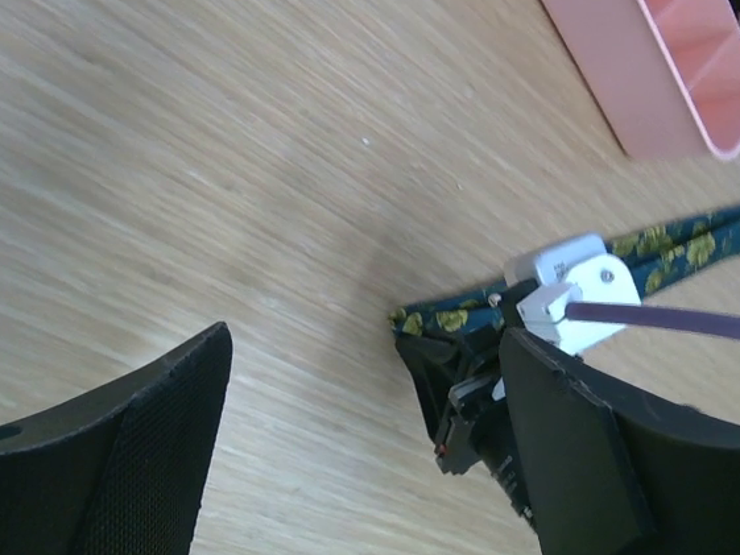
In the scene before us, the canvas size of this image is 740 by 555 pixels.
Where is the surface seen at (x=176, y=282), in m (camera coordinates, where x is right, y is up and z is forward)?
(-0.116, -0.003, 0.313)

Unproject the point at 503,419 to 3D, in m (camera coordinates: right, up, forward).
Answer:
(0.067, -0.071, 0.258)

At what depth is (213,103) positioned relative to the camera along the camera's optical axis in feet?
1.035

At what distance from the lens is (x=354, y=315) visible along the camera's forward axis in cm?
36.2

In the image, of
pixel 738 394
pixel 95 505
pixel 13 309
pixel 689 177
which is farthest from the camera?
pixel 738 394

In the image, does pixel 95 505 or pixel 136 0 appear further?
pixel 136 0

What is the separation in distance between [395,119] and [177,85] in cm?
14.6

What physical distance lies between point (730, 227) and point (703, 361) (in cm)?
14.0

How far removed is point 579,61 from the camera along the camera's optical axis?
1.391ft

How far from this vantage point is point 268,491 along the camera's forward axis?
13.52 inches

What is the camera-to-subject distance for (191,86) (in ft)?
1.017

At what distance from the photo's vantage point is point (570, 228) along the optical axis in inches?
17.35

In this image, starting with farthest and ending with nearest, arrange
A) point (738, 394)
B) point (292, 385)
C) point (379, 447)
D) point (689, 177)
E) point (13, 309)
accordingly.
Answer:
point (738, 394)
point (689, 177)
point (379, 447)
point (292, 385)
point (13, 309)

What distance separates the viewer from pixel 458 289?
396 millimetres

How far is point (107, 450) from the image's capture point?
0.258 ft

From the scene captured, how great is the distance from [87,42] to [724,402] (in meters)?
0.653

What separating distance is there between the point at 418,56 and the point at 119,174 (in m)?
0.219

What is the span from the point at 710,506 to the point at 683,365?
537 millimetres

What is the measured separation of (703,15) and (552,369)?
1.549 ft

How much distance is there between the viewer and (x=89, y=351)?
0.296m

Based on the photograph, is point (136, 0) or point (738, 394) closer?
point (136, 0)

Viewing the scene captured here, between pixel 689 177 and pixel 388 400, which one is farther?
pixel 689 177

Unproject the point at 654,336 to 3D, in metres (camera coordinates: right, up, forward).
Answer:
(0.275, -0.057, 0.492)
